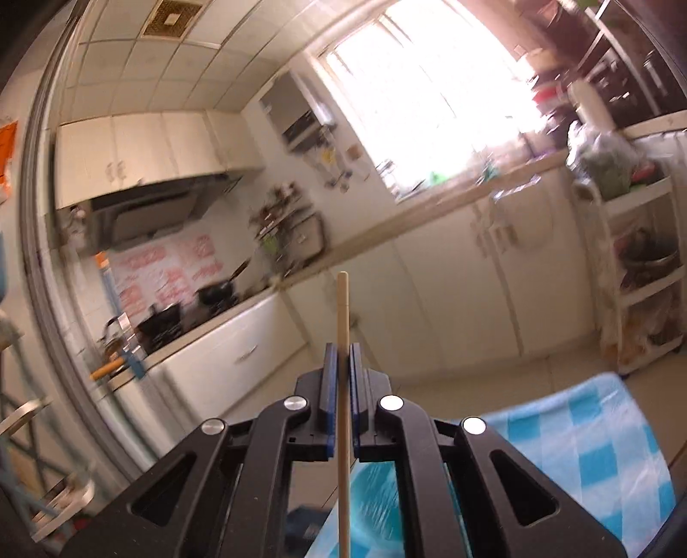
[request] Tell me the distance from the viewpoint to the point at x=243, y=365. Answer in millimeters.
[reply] around 1141 millimeters
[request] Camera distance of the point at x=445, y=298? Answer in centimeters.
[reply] around 101.8 centimeters
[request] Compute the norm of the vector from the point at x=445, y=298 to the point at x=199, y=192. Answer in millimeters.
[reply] around 1502 millimeters
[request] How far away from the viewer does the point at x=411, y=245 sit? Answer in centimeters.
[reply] around 101.5 centimeters
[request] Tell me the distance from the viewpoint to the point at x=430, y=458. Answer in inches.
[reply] around 2.2 inches
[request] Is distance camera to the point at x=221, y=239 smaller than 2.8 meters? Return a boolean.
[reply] true
